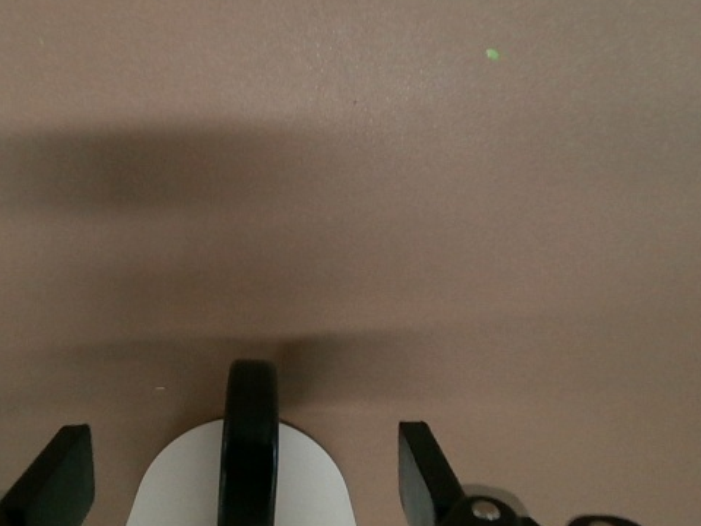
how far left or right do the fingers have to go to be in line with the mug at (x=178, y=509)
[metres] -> 0.023 metres left
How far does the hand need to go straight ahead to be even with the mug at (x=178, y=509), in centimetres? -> 1.5 centimetres
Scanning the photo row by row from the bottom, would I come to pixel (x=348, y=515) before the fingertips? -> yes
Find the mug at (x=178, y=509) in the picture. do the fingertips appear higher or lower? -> higher
